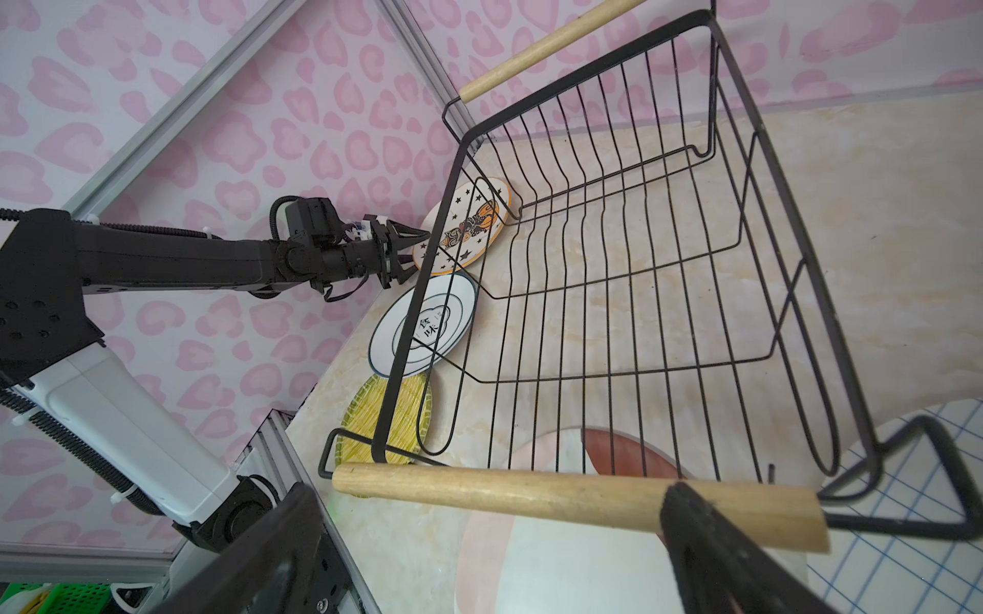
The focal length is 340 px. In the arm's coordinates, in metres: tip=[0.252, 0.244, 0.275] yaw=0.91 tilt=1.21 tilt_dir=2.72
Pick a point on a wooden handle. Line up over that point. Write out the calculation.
Wooden handle: pixel (776, 514)
Going straight down, the gripper lands at: (662, 567)
Offset right in the picture ≈ 0.068 m
Offset up in the picture ≈ -0.003 m
Picture right, in the arm's axes = (cos(yaw), sin(yaw)) = (cos(0.91), sin(0.91)) = (0.614, 0.790)
Picture up, in the arm's axes = (-sin(yaw), cos(yaw)) = (-0.790, 0.614)
Move = offset right × picture right + offset up × picture up = 0.068 × (0.614, 0.790) + (-0.003) × (-0.790, 0.614) = (0.044, 0.052) m
Target = tip + move = (0.252, 0.244) + (0.044, 0.052) = (0.296, 0.296) m
Distance to move = √(0.044² + 0.052²) = 0.068 m
Already lined up (within 0.02 m)? 0.068 ≥ 0.02, so no
